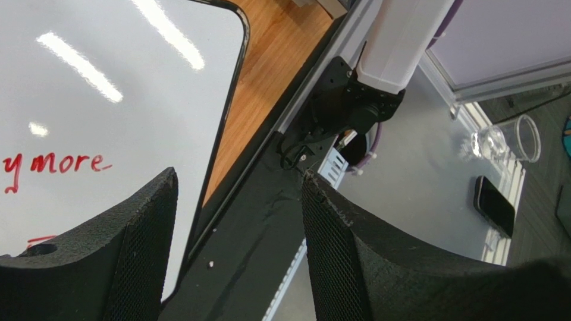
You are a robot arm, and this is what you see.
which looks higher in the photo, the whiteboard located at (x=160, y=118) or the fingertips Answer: The whiteboard located at (x=160, y=118).
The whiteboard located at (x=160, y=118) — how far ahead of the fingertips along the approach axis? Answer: Approx. 111 mm.
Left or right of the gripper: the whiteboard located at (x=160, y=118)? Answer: Left.
